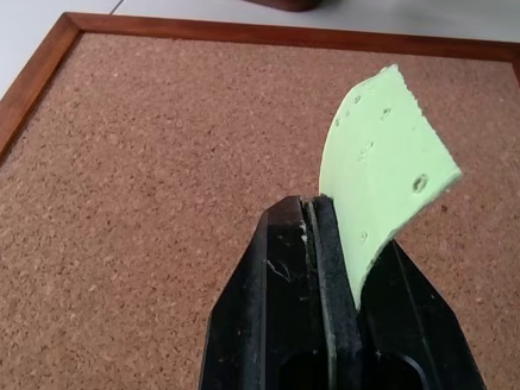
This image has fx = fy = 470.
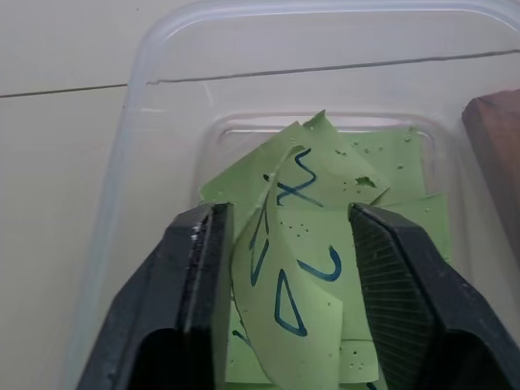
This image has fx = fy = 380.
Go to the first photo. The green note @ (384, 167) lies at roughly 3 in from the camera.
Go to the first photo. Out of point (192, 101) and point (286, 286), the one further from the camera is point (192, 101).
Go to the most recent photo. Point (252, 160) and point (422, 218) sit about 3 in from each other.
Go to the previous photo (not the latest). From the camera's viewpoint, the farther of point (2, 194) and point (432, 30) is point (432, 30).
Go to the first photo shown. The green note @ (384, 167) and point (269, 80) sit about 8 in from each other.
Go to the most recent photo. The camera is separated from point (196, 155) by 6 in.
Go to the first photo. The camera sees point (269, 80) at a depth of 10 in.
